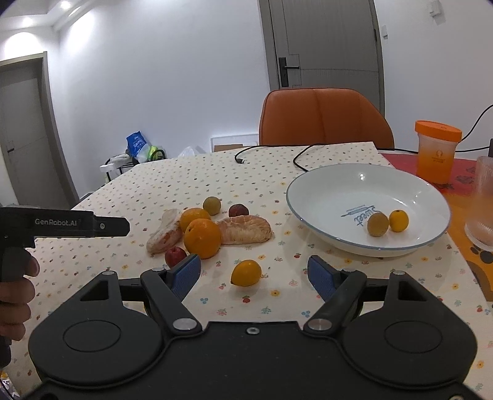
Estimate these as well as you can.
Which direction, left or right from the camera's perspective, does the green-brown fruit at pixel 378,224 travel if someone pushes it directly toward the dark plum?
left
Sorting the orange-lidded cup and the small orange fruit at pixel 245,272 by pixel row counted from the top, largest first, which ends up first in the list: the orange-lidded cup or the small orange fruit at pixel 245,272?
the small orange fruit
Suppose the robot picks up the green-brown fruit at pixel 378,224, then the small orange fruit at pixel 245,272. Which way does its hand move between the picks, right or left?
left
If a depth map placed the orange-lidded cup at the distance where the small orange fruit at pixel 245,272 really is, would the mapped distance for the orange-lidded cup be too low or too high?
too low
If you covered the right half of this photo with your hand, would most of the orange-lidded cup still be visible?
no
If the image were rotated a full 360 degrees, which side would the orange-lidded cup be on, right or left?
right
